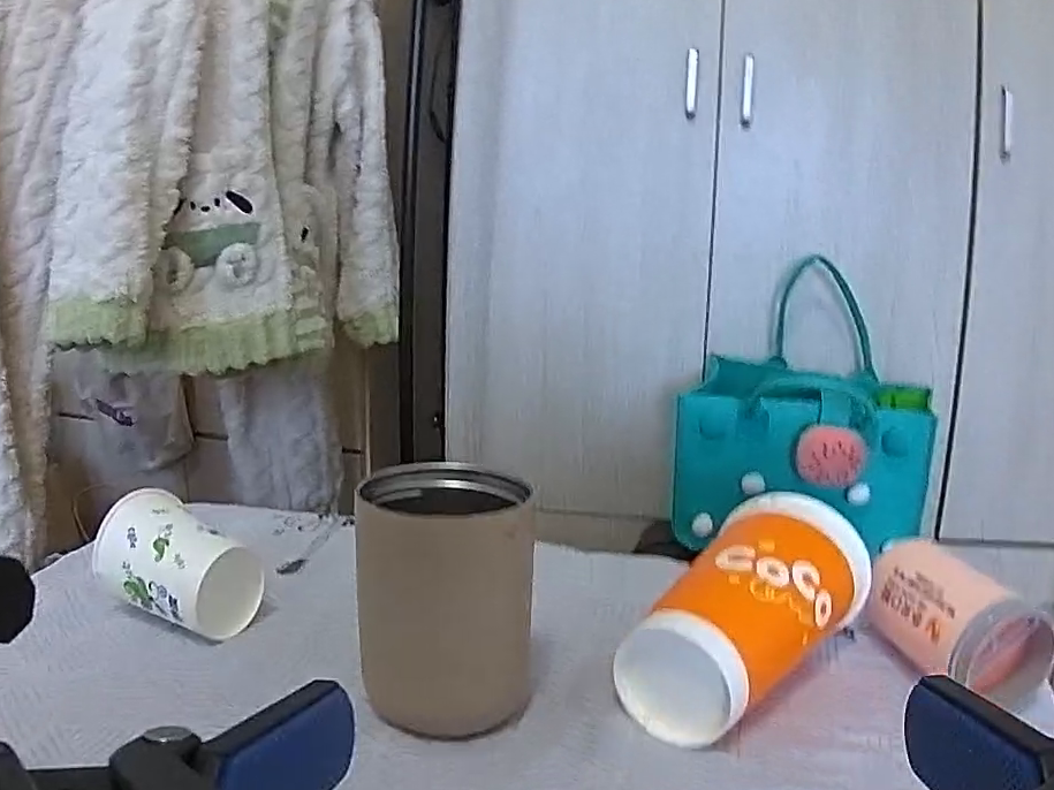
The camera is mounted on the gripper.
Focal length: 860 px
Which way should the gripper drift, left or right, to steer clear of the pink cup located at (957, 618)? left
Suppose the picture is mirrored top-to-bottom. Is the orange cup located at (744, 613) then to the right or left of the tan cup located at (445, 601)? right
A person facing toward the camera: which side of the tan cup located at (445, 601) is the orange cup located at (744, 613) on for them, right or left? left
Mirror this picture across its horizontal midline: is the pink cup located at (957, 618) now left or right of centre? right
